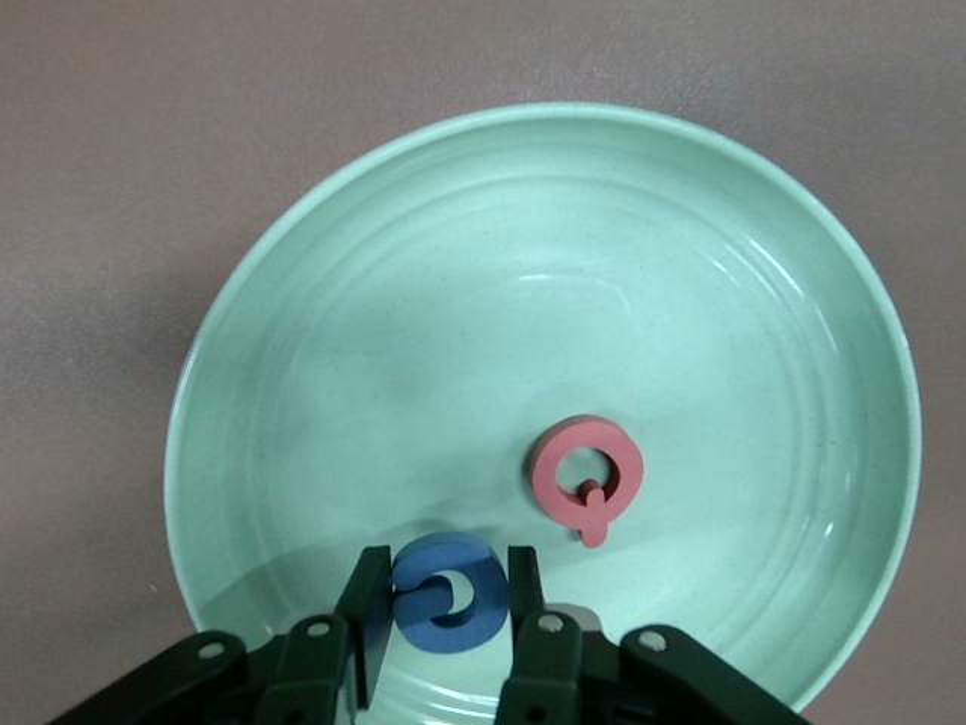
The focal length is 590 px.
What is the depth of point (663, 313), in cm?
16.7
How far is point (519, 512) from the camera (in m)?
0.176
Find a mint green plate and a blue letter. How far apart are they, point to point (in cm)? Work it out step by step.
Mint green plate: pixel (527, 227), depth: about 15.9 cm
Blue letter: pixel (449, 592), depth: about 15.0 cm
Offset across the image: about 9.8 cm
Depth offset = 15.9 - 15.0 = 0.9 cm
Total distance = sqrt(offset across the image^2 + depth offset^2) = sqrt(9.8^2 + 0.9^2) = 9.8 cm
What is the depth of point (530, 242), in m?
0.160
